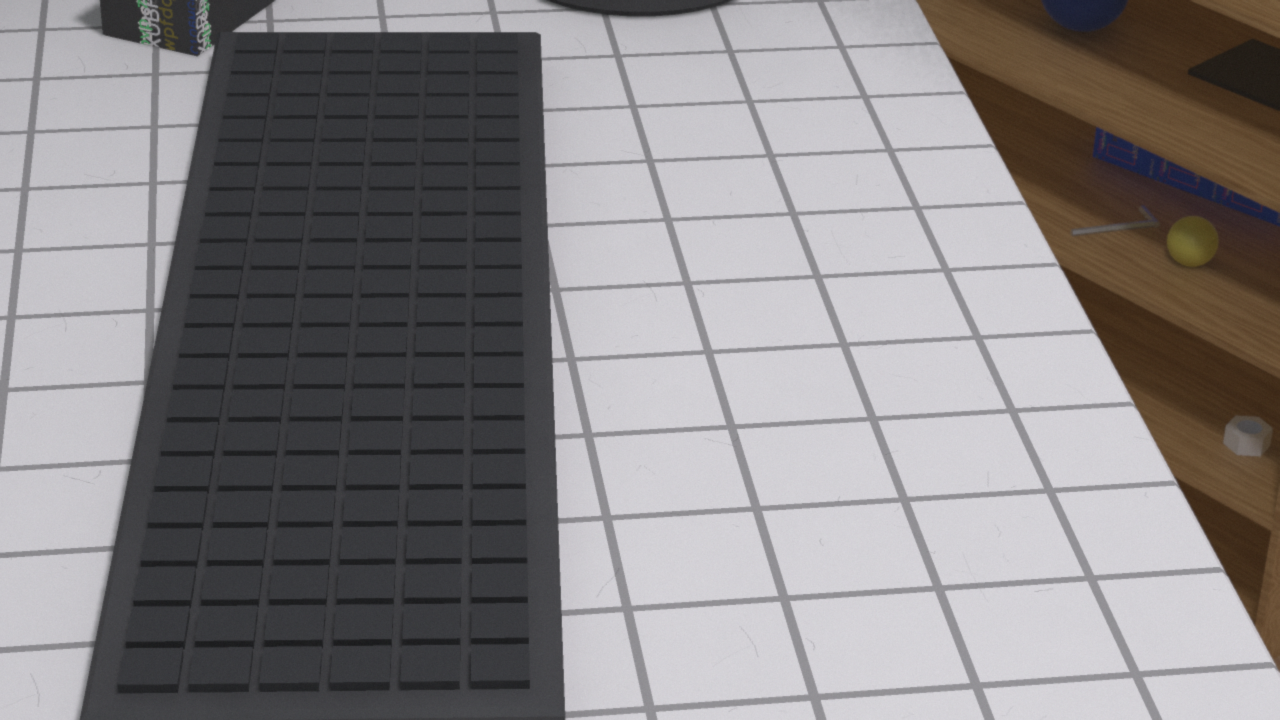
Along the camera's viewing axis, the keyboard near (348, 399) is 872mm out.
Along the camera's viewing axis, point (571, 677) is 777mm out.
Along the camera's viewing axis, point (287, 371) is 885mm out.
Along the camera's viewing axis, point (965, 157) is 1054mm out.
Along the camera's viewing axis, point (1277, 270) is 2178mm out.
